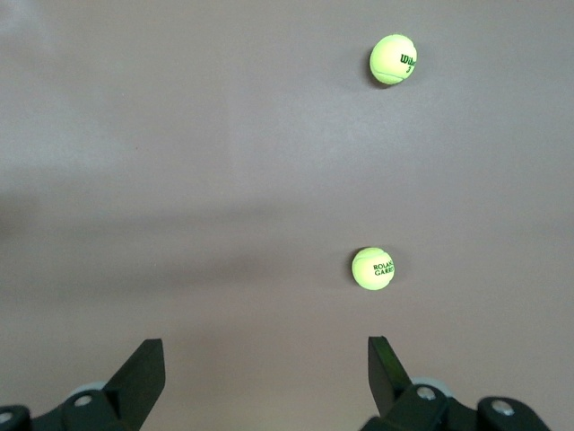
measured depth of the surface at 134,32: 54.6 centimeters
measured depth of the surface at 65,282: 61.4 centimeters
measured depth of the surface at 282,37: 54.3 centimeters
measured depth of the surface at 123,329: 62.7 centimeters
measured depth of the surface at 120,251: 60.3 centimeters
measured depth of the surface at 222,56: 54.9 centimeters
